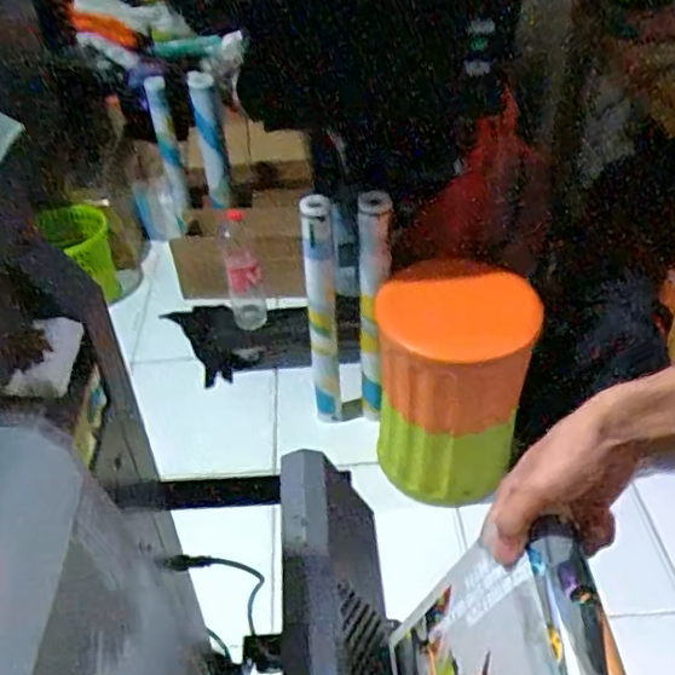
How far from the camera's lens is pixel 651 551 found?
1.303 meters

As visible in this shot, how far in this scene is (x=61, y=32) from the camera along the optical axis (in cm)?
163.8

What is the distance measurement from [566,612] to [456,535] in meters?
1.121

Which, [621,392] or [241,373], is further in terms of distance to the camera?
[241,373]

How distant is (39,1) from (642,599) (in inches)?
71.06

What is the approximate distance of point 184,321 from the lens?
176.2 cm

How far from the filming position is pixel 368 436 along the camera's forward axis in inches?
62.20

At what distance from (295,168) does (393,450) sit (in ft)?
3.437

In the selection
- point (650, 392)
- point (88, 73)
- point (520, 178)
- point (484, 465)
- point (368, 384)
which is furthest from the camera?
point (88, 73)

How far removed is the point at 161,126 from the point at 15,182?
431 mm

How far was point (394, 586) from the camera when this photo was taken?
4.906 feet

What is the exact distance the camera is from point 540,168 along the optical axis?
123.4 centimetres

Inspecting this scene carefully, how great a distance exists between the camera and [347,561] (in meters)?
0.588

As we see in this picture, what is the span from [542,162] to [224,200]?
3.244 feet

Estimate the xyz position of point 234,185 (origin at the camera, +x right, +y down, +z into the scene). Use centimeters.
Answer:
(-29.7, -43.6, 193.3)

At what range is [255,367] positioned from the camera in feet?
5.530

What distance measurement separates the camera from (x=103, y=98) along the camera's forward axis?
1842 mm

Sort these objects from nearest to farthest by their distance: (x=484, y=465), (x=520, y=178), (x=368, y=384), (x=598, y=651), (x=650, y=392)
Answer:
1. (x=598, y=651)
2. (x=650, y=392)
3. (x=520, y=178)
4. (x=484, y=465)
5. (x=368, y=384)

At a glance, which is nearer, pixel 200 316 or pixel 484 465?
pixel 484 465

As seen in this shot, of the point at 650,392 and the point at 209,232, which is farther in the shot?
the point at 209,232

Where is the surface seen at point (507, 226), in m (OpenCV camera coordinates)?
(0.336, -0.219, 1.331)

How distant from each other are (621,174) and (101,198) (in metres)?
1.209

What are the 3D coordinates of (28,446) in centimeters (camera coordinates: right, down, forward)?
(-18.7, 6.6, 40.8)
